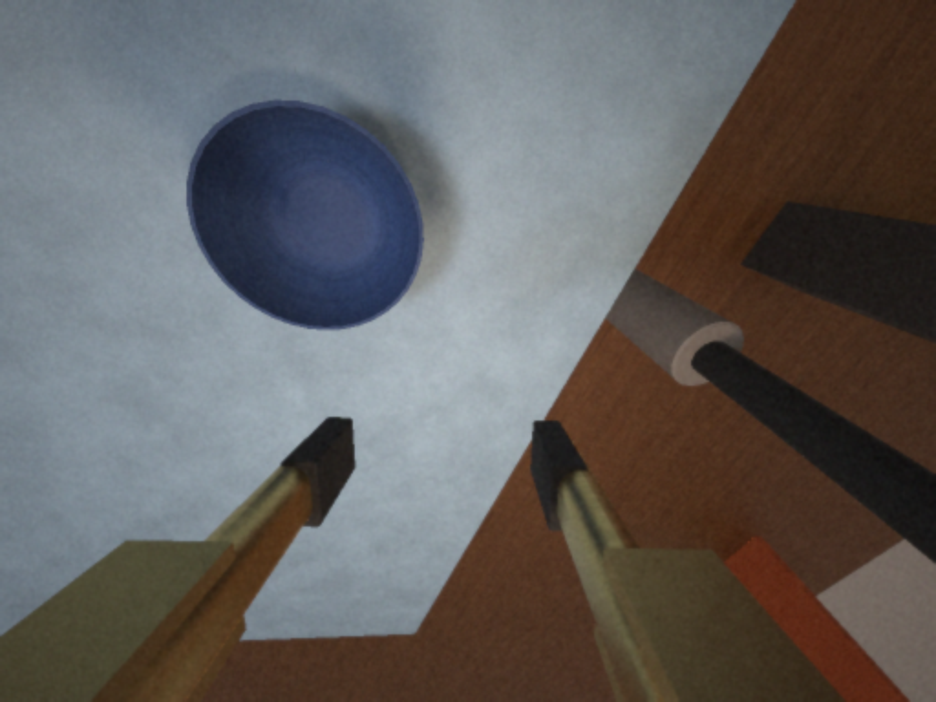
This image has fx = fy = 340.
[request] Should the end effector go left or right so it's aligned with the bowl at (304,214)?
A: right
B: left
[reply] B: left
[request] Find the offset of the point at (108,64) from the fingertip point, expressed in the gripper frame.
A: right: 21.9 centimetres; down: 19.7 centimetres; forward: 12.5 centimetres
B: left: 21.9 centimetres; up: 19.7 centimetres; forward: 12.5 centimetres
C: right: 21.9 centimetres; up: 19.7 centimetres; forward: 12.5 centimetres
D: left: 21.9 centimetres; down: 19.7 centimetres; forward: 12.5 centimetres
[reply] B: left: 21.9 centimetres; up: 19.7 centimetres; forward: 12.5 centimetres
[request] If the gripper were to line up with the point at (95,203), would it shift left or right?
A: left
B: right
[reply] A: left
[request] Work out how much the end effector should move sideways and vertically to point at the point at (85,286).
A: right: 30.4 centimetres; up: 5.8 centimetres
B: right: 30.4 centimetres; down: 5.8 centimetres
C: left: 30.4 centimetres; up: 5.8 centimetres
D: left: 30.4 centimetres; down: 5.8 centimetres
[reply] C: left: 30.4 centimetres; up: 5.8 centimetres
